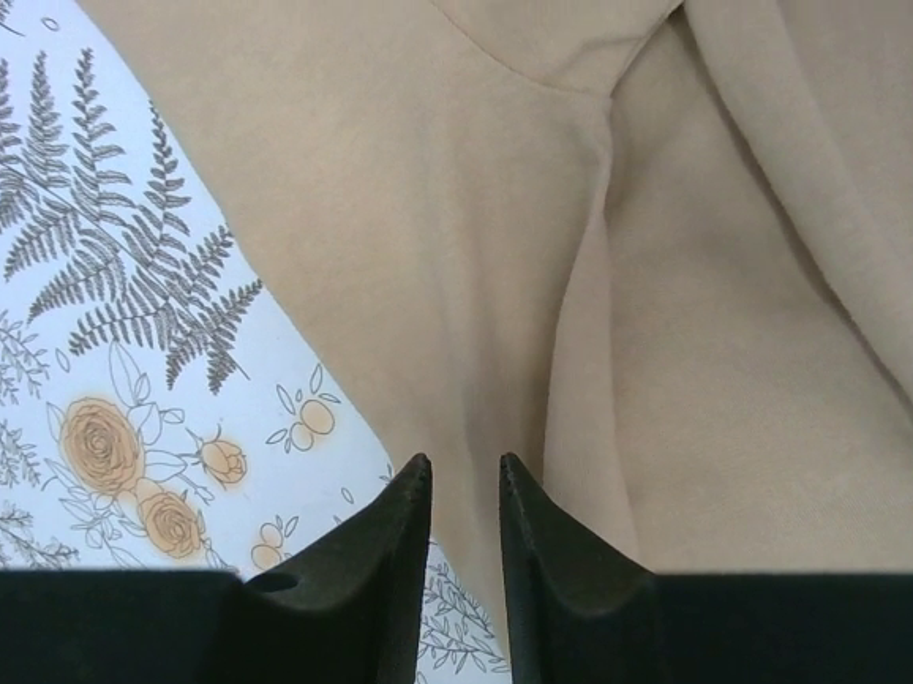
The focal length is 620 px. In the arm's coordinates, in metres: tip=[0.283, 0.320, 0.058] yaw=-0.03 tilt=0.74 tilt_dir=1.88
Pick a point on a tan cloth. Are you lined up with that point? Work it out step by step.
Tan cloth: pixel (649, 251)
Where the gripper would land if it went straight down: (495, 435)
Offset right in the image ≈ 0.040 m
Offset up in the image ≈ 0.051 m
Image right, in the arm's axes = (cos(yaw), sin(yaw)) = (cos(-0.03), sin(-0.03)) = (1.000, -0.030)
Image up, in the arm's axes = (-sin(yaw), cos(yaw)) = (0.030, 1.000)
Move = offset right × image right + offset up × image up = 0.040 × (1.000, -0.030) + 0.051 × (0.030, 1.000) = (0.042, 0.050) m
Goal = tip + move = (0.283, 0.320) + (0.042, 0.050) = (0.325, 0.370) m
Length of the move = √(0.042² + 0.050²) = 0.065 m
Lined up (within 0.02 m)? 0.065 ≥ 0.02, so no
